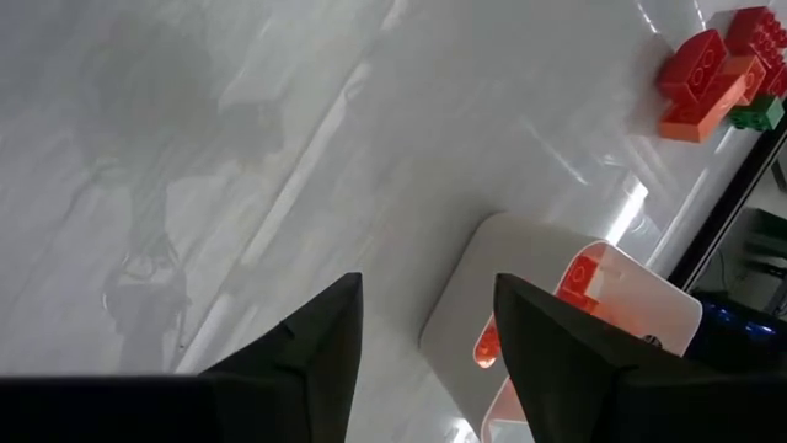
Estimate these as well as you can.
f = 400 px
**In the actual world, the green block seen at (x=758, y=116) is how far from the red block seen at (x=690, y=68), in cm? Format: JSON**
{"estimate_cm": 12.5}

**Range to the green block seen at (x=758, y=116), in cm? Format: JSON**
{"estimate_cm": 38.0}

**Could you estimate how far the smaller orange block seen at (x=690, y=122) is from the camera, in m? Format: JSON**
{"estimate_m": 0.332}

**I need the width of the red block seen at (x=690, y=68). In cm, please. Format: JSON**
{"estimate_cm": 3.7}

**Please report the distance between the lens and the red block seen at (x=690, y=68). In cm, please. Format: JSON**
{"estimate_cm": 32.1}

